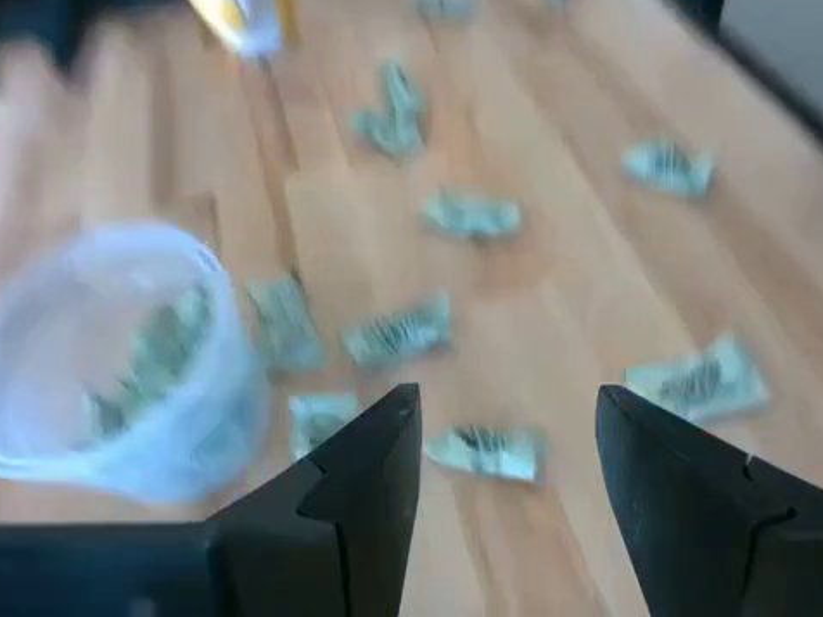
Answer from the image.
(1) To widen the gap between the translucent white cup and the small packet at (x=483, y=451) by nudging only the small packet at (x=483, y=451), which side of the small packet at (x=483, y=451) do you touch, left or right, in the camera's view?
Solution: left
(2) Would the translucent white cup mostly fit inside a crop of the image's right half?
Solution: no
